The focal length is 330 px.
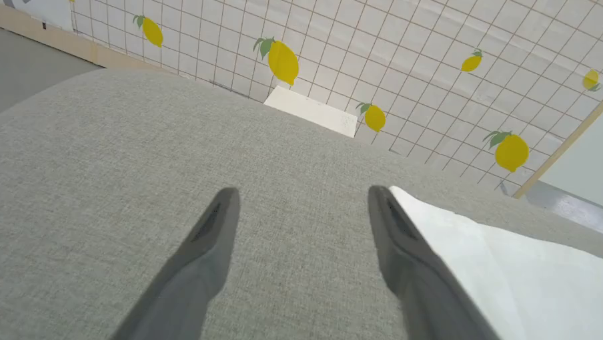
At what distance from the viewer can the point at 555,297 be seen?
0.213 meters

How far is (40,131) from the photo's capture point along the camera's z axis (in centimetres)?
20.6

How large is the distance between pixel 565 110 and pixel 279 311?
811 mm

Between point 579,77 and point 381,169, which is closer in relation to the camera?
point 381,169

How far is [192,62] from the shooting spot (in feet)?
2.695

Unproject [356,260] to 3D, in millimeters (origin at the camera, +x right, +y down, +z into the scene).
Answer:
(31, 52, 191)

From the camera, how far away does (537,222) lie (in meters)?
0.285

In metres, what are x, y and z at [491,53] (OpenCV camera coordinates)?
(0.382, -0.236, 0.670)

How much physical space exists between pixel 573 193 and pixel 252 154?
45.17 inches

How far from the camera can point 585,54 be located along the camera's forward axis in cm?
63.3

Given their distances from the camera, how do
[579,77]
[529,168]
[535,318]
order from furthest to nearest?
1. [529,168]
2. [579,77]
3. [535,318]

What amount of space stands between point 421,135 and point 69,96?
730 mm

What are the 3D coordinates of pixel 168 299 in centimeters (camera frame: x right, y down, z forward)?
(-2.8, 2.7, 6.8)

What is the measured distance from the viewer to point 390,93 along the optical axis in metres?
0.762

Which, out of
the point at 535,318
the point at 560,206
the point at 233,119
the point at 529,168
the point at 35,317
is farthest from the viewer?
the point at 560,206

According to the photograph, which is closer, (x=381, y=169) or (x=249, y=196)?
(x=249, y=196)

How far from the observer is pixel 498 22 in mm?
637

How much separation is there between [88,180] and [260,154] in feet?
0.367

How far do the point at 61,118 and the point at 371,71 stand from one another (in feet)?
2.102

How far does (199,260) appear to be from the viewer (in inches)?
3.12

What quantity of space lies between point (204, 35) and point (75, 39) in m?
0.384

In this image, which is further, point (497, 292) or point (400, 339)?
point (497, 292)

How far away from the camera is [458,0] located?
631mm
